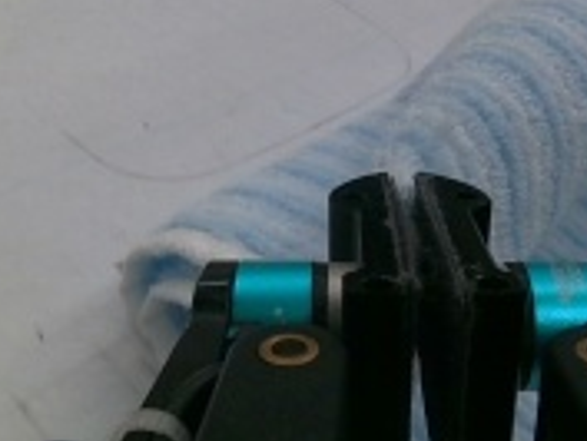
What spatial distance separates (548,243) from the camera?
216 millimetres

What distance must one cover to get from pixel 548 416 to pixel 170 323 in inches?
3.77

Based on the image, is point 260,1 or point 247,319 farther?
point 260,1

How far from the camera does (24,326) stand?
0.530 feet

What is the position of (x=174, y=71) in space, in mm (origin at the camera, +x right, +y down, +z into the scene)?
(-41, -51, 247)

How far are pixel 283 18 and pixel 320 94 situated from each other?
0.06 meters

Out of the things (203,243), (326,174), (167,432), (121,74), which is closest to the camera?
(167,432)

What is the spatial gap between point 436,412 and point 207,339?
28 millimetres

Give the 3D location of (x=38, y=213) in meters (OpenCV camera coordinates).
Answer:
(-0.065, -0.002, 0.187)

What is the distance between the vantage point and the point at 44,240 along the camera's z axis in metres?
0.18

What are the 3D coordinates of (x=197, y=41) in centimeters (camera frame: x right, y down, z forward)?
(-3.5, -6.6, 26.6)

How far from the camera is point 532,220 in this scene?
170 millimetres

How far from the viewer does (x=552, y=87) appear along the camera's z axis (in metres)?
0.17

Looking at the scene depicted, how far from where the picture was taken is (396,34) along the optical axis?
0.31 meters

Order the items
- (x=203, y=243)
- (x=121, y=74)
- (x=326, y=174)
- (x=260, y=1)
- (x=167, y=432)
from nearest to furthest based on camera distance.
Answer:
(x=167, y=432), (x=203, y=243), (x=326, y=174), (x=121, y=74), (x=260, y=1)

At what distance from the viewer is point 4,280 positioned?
17.0 cm

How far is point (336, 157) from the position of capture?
0.16 metres

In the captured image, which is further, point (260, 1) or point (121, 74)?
point (260, 1)

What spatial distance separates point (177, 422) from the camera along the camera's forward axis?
0.07 metres

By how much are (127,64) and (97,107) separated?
0.091 ft

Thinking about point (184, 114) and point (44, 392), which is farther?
point (184, 114)

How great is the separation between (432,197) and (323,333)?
0.106 ft

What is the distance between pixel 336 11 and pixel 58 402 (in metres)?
0.22
